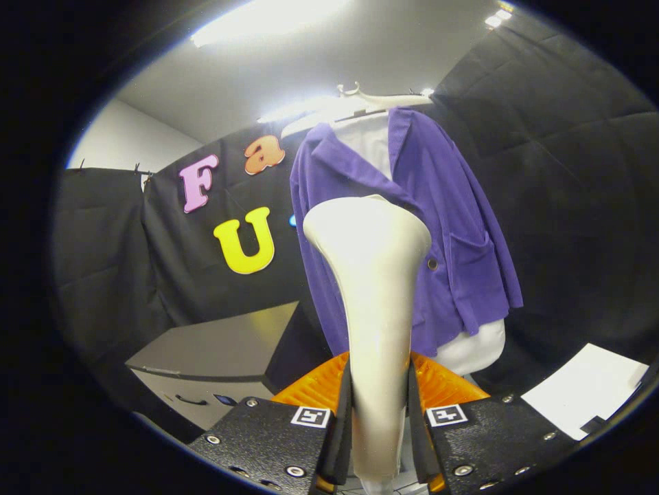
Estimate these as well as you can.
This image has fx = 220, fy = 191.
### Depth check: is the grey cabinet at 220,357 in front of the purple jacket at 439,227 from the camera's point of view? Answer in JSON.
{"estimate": true}

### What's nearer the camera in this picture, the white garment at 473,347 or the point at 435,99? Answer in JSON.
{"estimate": "white garment at 473,347"}

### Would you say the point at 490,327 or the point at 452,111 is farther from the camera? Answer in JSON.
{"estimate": "point at 452,111"}

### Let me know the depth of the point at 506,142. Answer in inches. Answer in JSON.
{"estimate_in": 24}

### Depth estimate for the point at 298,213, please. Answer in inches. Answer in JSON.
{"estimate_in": 19}

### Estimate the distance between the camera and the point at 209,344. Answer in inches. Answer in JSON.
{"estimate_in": 16}

